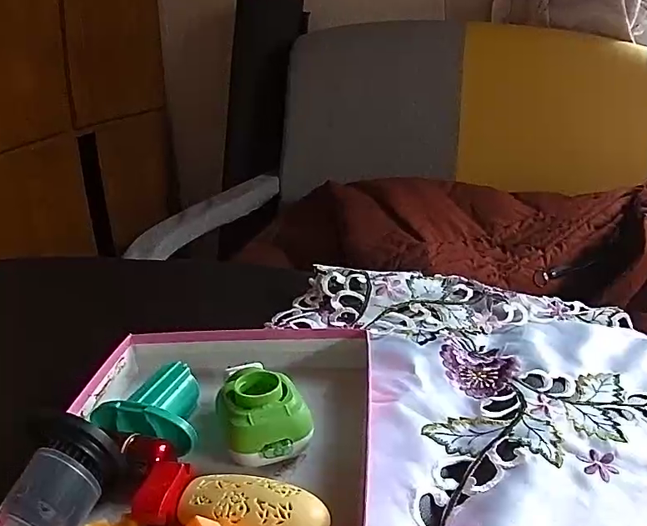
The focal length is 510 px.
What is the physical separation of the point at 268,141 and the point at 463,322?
878 millimetres

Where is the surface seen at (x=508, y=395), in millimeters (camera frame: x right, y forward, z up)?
(132, 338, -89)

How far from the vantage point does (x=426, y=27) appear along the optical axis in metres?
0.988

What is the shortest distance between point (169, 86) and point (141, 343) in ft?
4.291

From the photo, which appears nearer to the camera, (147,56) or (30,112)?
(30,112)

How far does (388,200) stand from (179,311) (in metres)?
0.458

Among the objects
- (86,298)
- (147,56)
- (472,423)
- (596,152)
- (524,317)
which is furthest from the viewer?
(147,56)

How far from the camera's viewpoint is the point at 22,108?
3.278 ft

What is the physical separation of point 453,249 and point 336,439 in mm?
469

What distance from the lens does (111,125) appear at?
1.271 meters

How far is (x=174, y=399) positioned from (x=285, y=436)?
7.9 cm

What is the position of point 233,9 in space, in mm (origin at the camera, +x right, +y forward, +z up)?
(-245, 1337, 748)

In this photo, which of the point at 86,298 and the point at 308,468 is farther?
the point at 86,298

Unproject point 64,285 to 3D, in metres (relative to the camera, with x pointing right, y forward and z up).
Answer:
(-0.330, 0.602, -0.013)

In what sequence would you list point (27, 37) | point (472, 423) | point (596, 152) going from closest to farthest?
1. point (472, 423)
2. point (596, 152)
3. point (27, 37)

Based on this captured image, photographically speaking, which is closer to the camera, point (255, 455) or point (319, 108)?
point (255, 455)

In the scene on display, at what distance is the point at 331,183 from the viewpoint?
95.5cm

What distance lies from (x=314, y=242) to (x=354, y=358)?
503mm

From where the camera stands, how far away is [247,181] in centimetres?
110.8

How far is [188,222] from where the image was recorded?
0.853 m

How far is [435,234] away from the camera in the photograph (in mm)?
746

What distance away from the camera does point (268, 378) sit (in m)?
0.294

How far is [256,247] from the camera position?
0.926 metres
